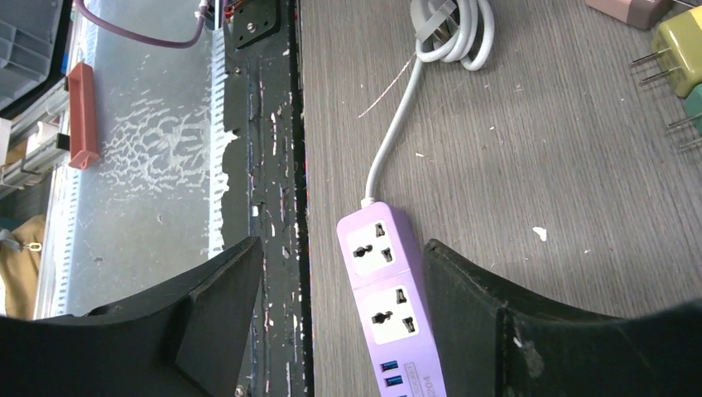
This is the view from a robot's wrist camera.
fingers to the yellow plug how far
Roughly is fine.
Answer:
21 cm
